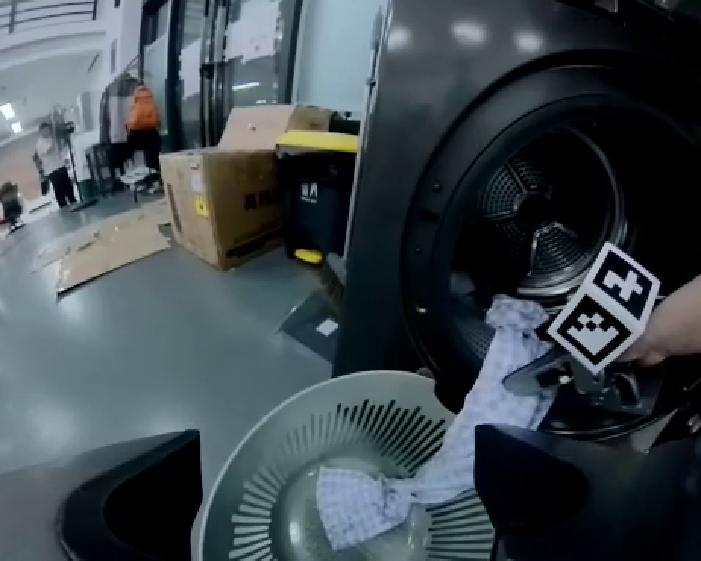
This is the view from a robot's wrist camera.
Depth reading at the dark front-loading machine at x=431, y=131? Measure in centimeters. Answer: 19.8
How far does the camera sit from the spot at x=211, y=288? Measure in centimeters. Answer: 81.5
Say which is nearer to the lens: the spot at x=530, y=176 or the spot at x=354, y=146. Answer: spot at x=530, y=176
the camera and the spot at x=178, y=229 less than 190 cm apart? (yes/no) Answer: Yes.
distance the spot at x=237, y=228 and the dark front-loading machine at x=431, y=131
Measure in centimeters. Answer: 90.7
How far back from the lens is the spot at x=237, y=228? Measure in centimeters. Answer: 91.5
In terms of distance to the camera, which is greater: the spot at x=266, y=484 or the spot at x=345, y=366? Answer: spot at x=345, y=366
